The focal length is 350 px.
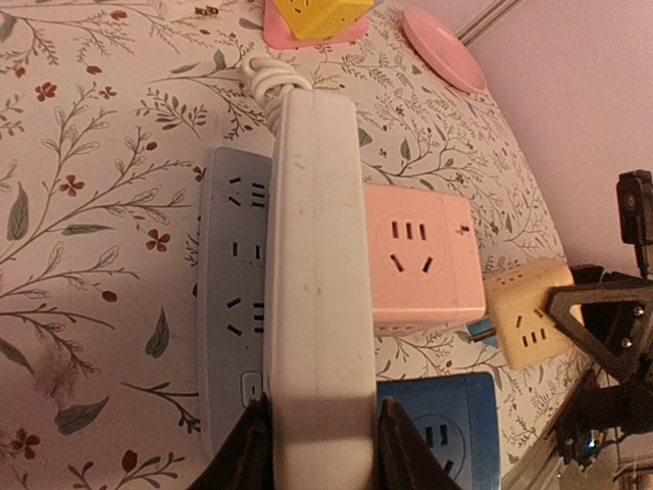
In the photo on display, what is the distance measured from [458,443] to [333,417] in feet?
0.198

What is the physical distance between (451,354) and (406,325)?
0.170 meters

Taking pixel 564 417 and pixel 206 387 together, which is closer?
pixel 206 387

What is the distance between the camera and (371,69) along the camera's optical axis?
379mm

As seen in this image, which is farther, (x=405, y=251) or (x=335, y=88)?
(x=335, y=88)

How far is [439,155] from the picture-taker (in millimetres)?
382

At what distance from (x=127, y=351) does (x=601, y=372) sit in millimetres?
706

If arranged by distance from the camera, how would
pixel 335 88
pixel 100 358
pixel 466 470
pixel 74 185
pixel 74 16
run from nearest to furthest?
pixel 466 470 → pixel 100 358 → pixel 74 185 → pixel 74 16 → pixel 335 88

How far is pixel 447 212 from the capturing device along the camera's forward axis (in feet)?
0.487

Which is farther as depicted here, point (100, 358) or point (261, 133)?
point (261, 133)

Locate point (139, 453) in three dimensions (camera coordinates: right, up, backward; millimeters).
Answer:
(-91, -105, -132)

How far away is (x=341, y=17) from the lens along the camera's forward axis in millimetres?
268

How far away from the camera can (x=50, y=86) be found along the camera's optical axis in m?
0.168

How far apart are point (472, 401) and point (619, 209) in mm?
209

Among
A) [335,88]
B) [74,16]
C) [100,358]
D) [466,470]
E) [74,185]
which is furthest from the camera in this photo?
[335,88]

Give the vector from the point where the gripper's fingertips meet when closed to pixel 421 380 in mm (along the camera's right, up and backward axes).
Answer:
(36, 0, -24)

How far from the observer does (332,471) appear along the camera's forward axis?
0.076 meters

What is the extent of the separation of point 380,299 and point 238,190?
0.350ft

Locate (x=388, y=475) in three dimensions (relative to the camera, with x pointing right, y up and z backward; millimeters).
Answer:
(17, -60, -74)

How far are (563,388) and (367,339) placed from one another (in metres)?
0.456

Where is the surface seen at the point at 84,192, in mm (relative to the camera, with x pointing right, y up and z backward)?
(-136, 27, -165)

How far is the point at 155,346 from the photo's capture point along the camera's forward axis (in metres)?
0.160

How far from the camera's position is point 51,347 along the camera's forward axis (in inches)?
5.07

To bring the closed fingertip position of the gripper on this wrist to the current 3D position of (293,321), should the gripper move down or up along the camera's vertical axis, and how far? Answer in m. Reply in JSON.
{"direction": "up", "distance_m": 0.030}

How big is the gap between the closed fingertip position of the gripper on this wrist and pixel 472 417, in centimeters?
6.2

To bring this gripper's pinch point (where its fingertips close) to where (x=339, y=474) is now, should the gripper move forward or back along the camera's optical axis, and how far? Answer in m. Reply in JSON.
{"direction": "back", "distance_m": 0.018}

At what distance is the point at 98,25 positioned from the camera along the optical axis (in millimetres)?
203
